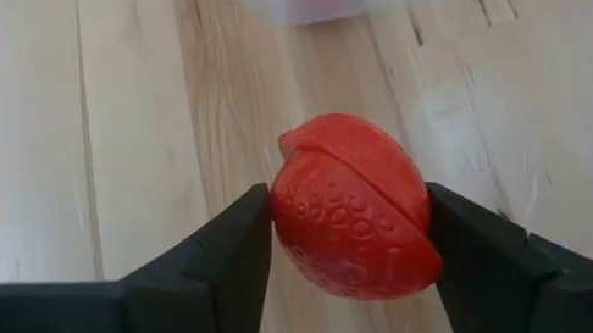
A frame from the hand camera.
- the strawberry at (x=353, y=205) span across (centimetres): 3.7
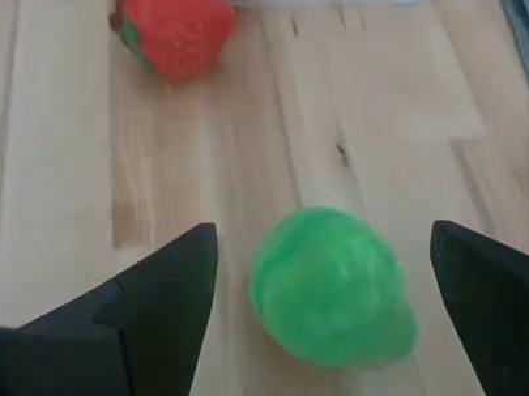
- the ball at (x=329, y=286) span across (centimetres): 5.0
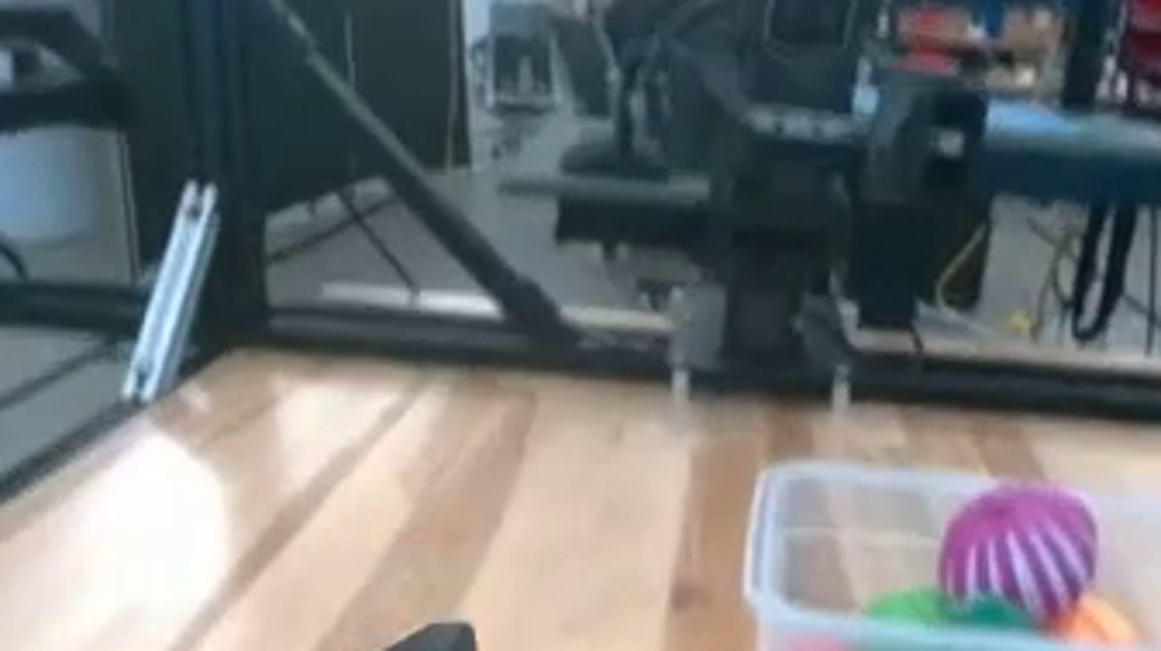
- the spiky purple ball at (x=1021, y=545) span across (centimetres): 5.2
